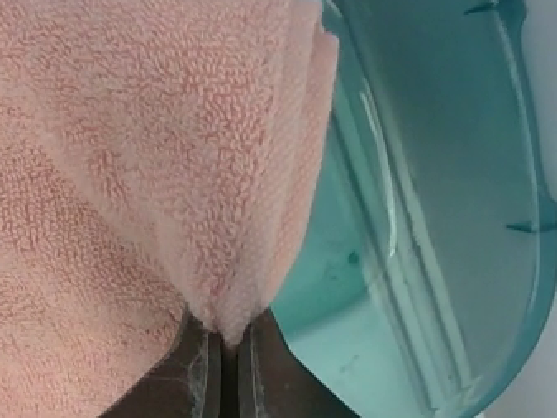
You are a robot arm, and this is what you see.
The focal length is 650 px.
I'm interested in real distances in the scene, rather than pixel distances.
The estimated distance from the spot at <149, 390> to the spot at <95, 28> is 8 cm.
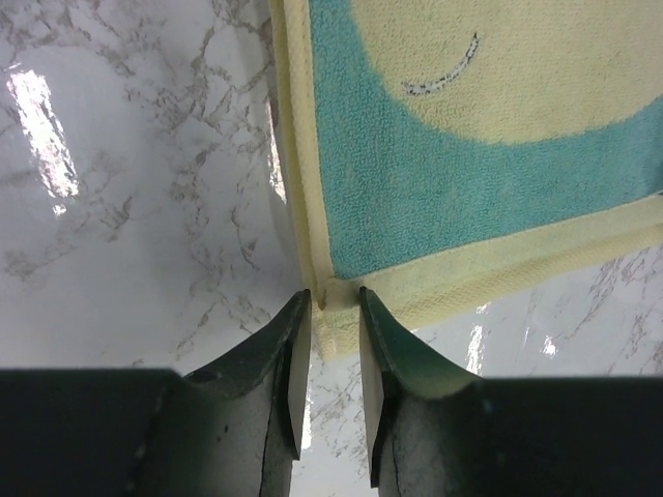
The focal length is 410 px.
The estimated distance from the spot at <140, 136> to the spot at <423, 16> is 9 cm.
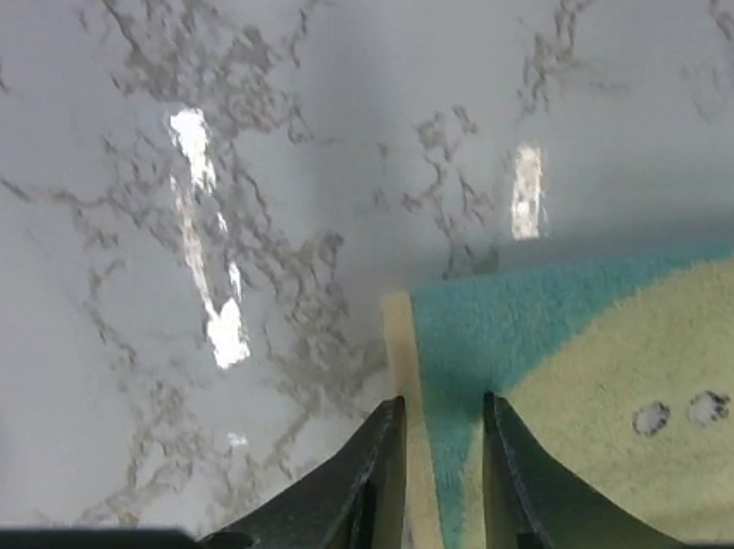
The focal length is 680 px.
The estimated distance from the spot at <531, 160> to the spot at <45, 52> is 10 cm.
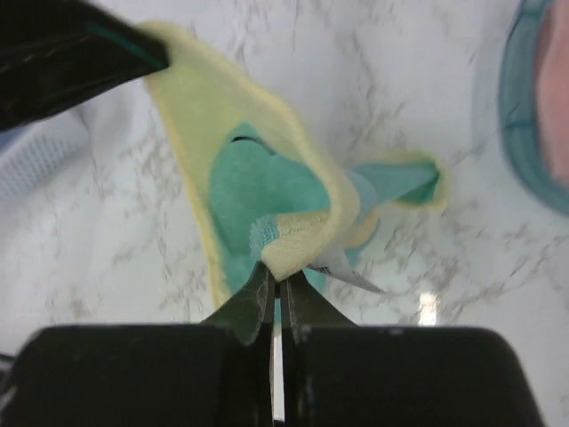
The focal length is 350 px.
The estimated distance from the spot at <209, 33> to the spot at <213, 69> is 33 cm.
